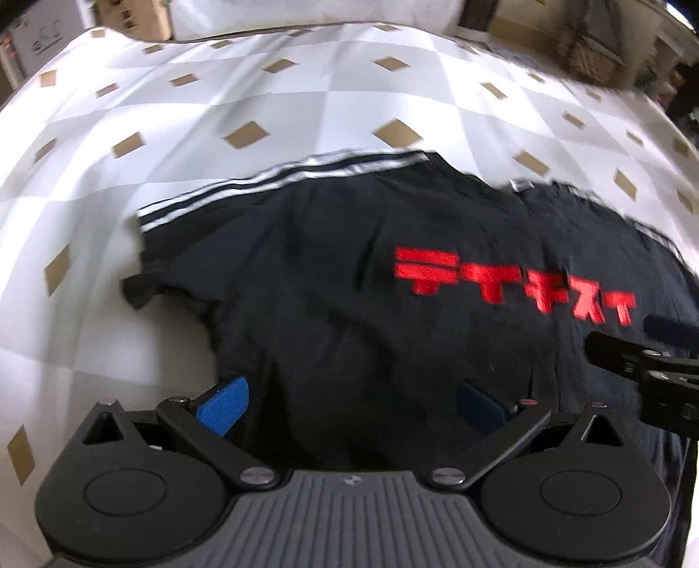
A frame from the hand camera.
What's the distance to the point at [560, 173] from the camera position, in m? 0.329 metres.
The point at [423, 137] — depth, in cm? 32.4 centimetres.
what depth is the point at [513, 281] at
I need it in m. 0.204 metres.
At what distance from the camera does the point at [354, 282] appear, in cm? 19.9 centimetres.
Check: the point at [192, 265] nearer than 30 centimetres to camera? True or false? True.
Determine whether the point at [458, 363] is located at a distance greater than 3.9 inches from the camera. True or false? True.
